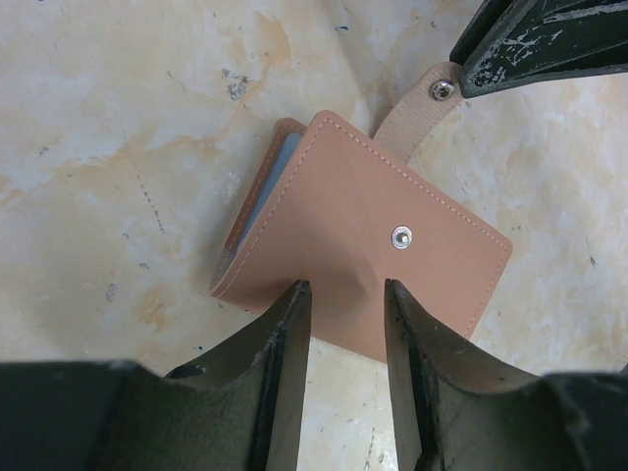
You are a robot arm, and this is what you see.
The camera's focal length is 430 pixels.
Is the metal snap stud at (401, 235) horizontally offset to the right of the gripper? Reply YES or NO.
YES
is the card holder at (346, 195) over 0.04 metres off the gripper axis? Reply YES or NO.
NO
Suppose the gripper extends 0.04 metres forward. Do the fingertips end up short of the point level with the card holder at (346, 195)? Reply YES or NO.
NO
